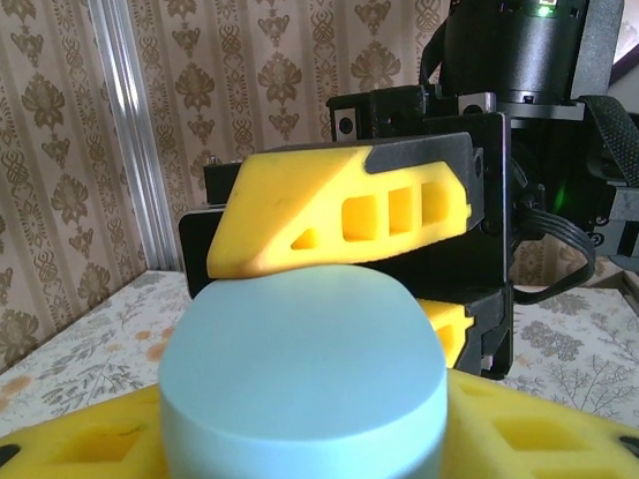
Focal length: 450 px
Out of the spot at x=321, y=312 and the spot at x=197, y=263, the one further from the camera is the spot at x=197, y=263.
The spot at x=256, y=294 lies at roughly eight centimetres from the camera.
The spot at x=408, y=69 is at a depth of sixty centimetres.
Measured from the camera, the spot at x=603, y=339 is forty-eight centimetres away.
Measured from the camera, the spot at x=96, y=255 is sixty-eight centimetres away.
